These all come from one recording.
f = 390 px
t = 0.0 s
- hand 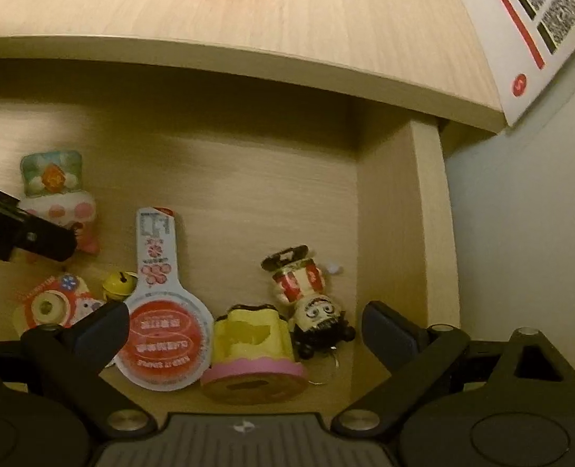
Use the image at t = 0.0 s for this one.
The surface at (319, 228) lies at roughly 10 inches from the camera.
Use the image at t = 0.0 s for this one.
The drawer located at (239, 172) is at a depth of 11 inches.
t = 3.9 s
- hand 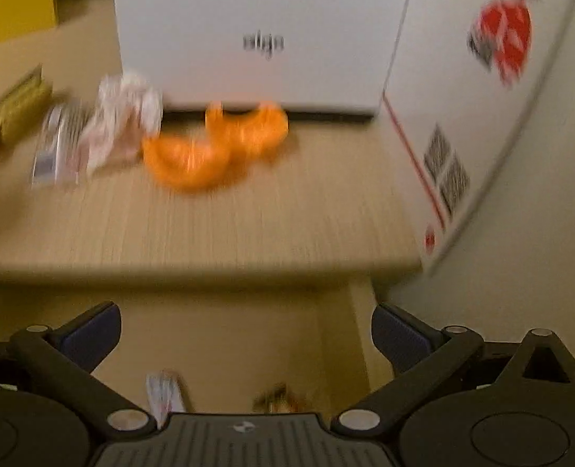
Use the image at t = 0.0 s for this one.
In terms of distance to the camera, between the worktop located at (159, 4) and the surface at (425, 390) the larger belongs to the worktop located at (159, 4).
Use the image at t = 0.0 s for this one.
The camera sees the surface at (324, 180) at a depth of 11 inches.
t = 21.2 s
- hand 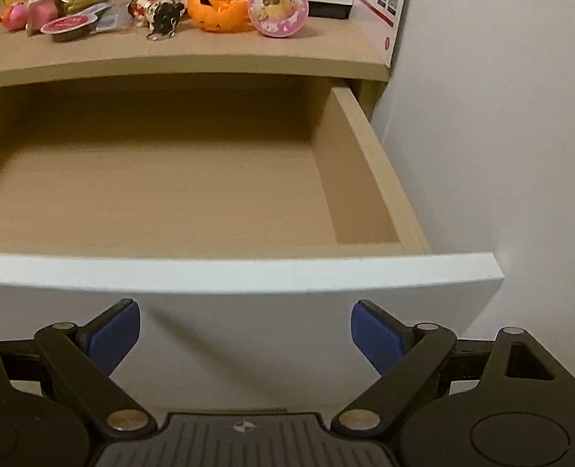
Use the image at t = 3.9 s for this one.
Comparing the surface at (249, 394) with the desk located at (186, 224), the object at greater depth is the surface at (249, 394).
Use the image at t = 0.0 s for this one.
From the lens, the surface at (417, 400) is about 3 inches away.
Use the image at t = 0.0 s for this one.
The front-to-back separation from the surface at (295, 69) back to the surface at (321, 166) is 5 inches.
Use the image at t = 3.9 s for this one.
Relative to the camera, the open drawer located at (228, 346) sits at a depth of 12 inches.
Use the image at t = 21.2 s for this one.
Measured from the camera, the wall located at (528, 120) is 6 inches away.
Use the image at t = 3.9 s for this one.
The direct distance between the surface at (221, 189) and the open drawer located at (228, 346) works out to 5 inches.
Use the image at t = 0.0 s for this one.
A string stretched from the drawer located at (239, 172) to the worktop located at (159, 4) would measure 5 inches.
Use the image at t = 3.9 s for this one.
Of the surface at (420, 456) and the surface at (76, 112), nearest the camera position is the surface at (420, 456).
